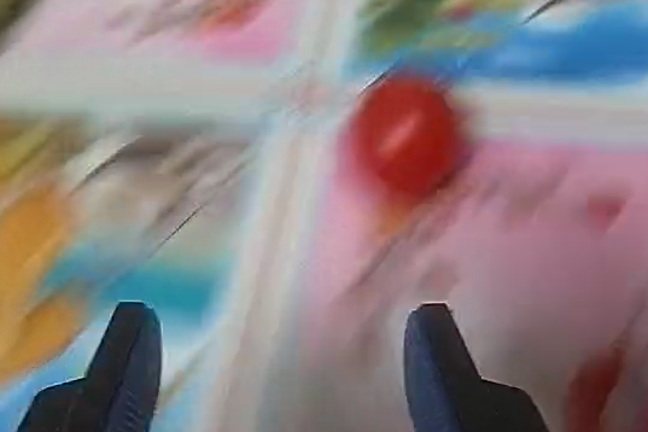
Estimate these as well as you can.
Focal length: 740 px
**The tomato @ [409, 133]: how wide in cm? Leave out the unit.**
3.1

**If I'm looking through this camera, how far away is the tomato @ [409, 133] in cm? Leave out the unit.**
18.2

